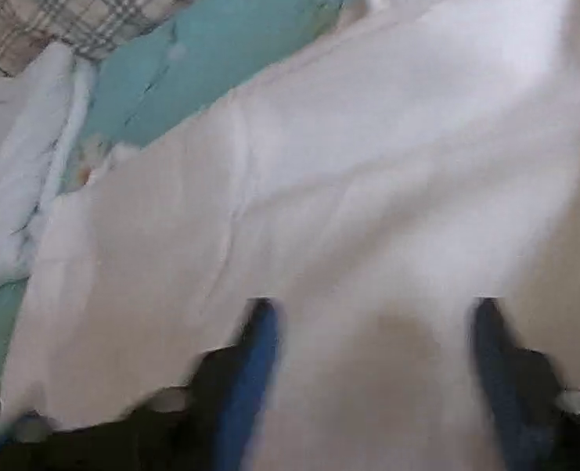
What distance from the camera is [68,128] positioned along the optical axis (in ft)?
1.924

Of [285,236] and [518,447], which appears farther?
[285,236]

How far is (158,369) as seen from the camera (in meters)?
0.231

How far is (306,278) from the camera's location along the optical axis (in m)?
0.188

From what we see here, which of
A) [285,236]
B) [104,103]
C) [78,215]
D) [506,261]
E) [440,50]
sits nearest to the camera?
[506,261]

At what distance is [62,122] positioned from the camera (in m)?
0.583

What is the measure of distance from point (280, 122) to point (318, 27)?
12.1 cm

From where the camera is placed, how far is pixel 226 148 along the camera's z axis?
0.250 meters

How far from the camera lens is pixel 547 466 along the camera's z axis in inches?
2.45

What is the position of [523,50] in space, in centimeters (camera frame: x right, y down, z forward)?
(8.9, -7.1, 16.1)

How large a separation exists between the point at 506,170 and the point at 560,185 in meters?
0.020

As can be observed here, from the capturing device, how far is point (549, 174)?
0.465ft

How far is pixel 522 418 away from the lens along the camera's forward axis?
7.1 centimetres

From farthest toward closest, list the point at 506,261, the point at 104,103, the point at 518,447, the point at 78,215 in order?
1. the point at 104,103
2. the point at 78,215
3. the point at 506,261
4. the point at 518,447

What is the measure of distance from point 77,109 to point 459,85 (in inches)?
22.19

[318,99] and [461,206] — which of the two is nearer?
[461,206]

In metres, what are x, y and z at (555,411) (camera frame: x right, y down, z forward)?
(0.044, 0.032, 0.070)

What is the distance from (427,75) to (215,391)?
151 mm

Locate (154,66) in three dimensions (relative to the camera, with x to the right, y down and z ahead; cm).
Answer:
(-14.8, -17.3, 47.7)

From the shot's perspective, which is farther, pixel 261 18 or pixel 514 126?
pixel 261 18

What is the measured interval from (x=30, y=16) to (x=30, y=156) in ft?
0.621

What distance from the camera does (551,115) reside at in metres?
0.150

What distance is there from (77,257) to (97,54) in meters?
0.373
